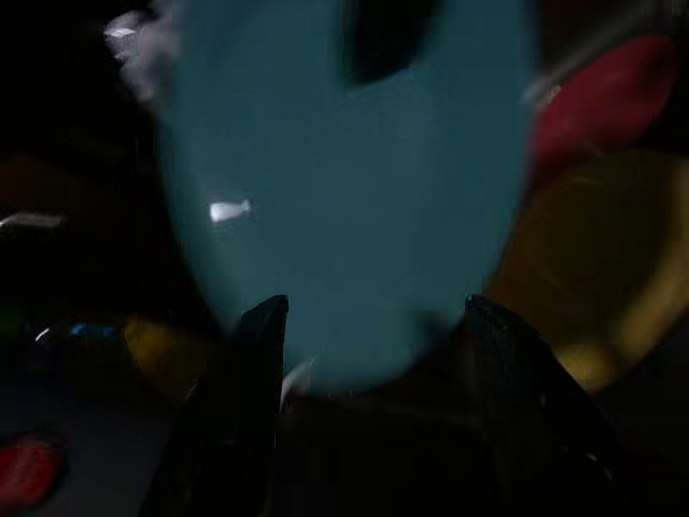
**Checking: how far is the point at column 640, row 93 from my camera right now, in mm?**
431 mm.

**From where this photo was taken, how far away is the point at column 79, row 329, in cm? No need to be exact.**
42 cm.

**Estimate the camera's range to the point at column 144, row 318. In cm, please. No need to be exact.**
49 cm.

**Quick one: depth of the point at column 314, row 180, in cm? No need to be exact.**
18 cm.

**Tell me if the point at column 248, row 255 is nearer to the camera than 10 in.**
Yes.

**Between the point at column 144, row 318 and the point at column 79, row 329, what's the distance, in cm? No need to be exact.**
8 cm.

